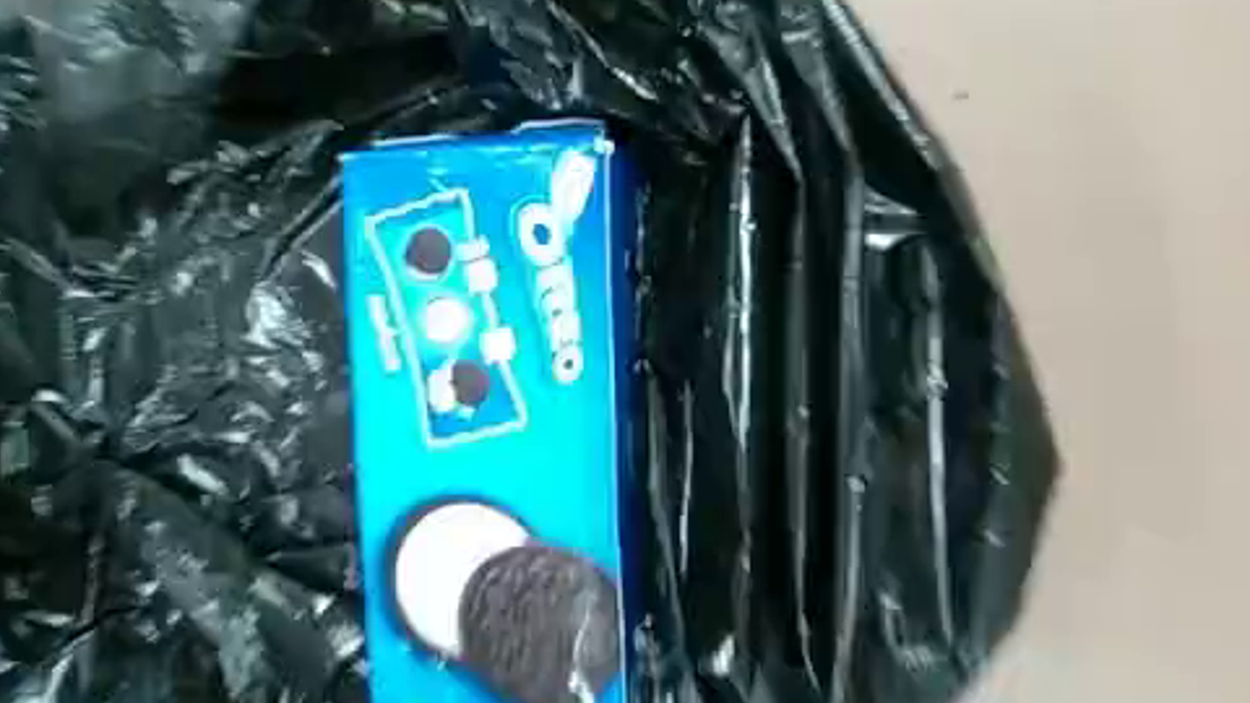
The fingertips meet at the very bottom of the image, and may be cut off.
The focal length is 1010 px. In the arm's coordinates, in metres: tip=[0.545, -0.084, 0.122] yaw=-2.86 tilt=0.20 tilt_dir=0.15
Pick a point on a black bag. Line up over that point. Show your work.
Black bag: at (16, 378)
Going straight down, the gripper lands at: (543, 550)
Gap right in the image ≈ -0.174 m
Gap up in the image ≈ 0.027 m
Image right, in the arm's axes = (cos(yaw), sin(yaw)) = (cos(-2.86), sin(-2.86)) = (-0.961, -0.278)
Image up, in the arm's axes = (-sin(yaw), cos(yaw)) = (0.278, -0.961)
Move = gap right × image right + gap up × image up = -0.174 × (-0.961, -0.278) + 0.027 × (0.278, -0.961) = (0.175, 0.022) m
New position = tip + move = (0.545, -0.084) + (0.175, 0.022) = (0.720, -0.062) m
Distance to move = √(0.175² + 0.022²) = 0.176 m
Lined up before the move (within 0.02 m)? 0.176 ≥ 0.02, so no
